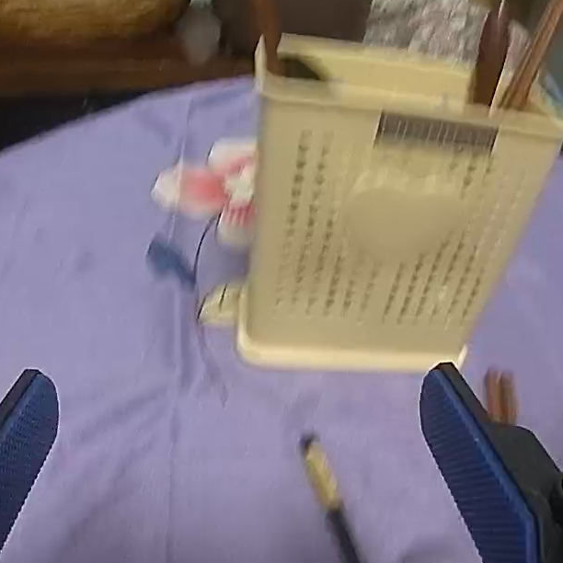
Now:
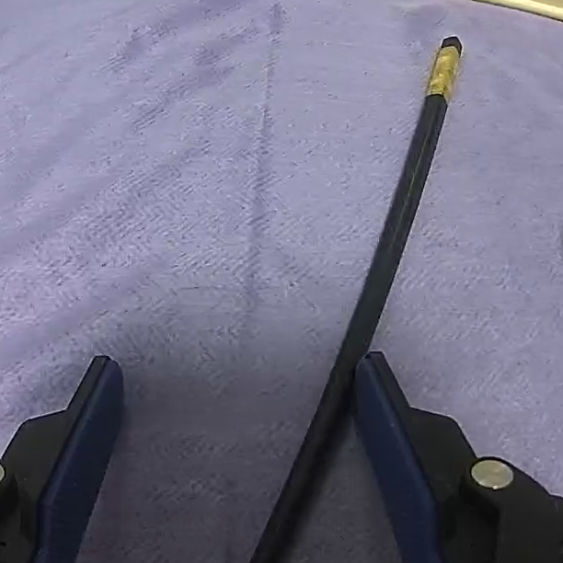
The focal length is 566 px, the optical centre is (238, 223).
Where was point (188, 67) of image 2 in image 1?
[105, 483]
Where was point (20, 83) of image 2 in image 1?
out of view
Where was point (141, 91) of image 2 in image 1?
[70, 507]
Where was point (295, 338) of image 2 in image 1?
out of view
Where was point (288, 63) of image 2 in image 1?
[185, 476]
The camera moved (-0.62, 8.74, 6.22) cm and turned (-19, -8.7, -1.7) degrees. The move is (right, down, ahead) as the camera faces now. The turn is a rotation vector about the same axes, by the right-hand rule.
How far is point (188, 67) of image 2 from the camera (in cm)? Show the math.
Match in image 1: (105, 483)
Lens distortion: too large to triangulate
Estimated depth: about 19.4 cm
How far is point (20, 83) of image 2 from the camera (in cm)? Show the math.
Match in image 1: out of view, so can't triangulate
Estimated depth: about 19.1 cm
